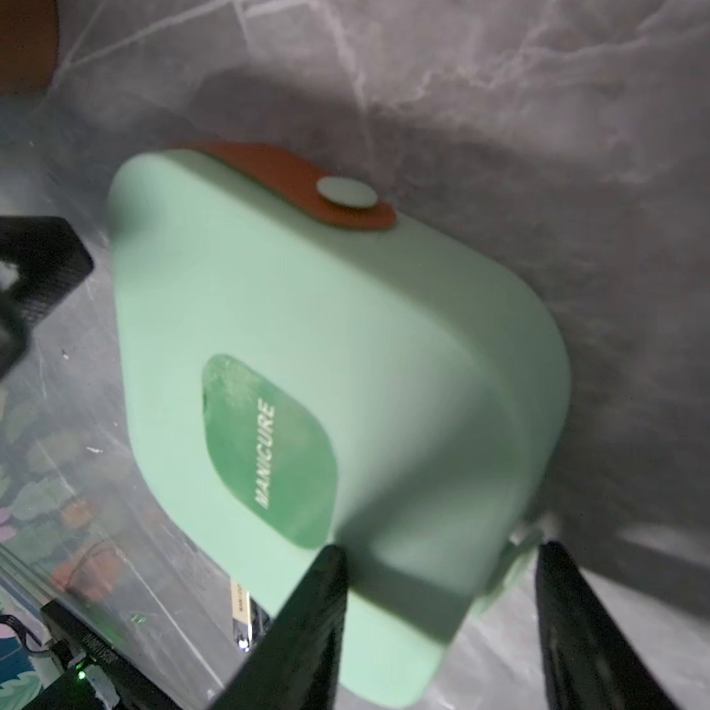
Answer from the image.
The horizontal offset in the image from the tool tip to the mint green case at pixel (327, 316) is 16 mm left.
